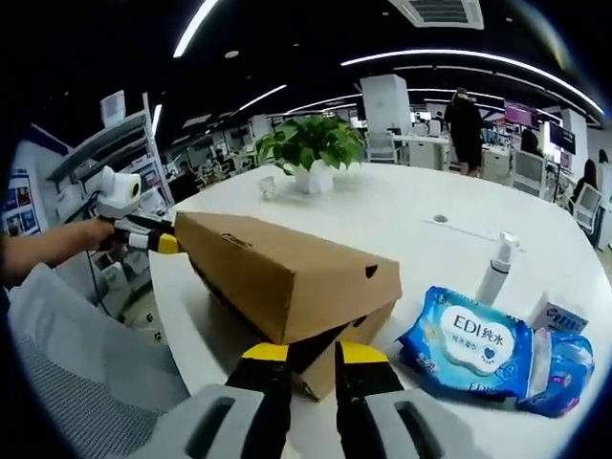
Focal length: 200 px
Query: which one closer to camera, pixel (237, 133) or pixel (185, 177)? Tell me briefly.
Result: Going with pixel (185, 177).
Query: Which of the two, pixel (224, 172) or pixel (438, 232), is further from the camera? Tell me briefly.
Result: Probably pixel (224, 172).
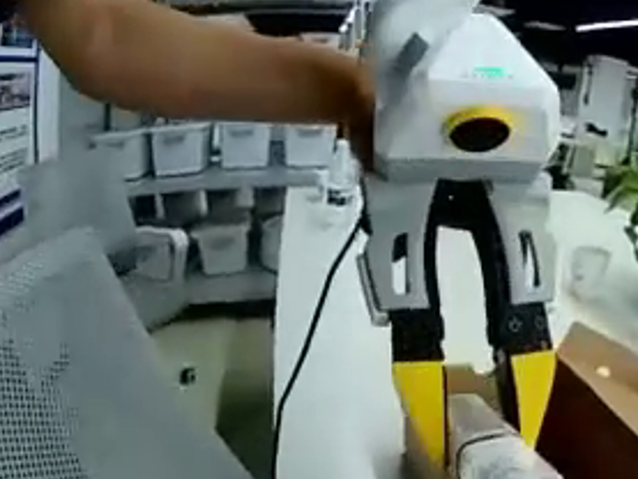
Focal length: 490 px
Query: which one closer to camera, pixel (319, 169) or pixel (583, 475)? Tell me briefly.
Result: Going with pixel (583, 475).
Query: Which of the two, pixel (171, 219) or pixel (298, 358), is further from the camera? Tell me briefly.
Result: Probably pixel (171, 219).
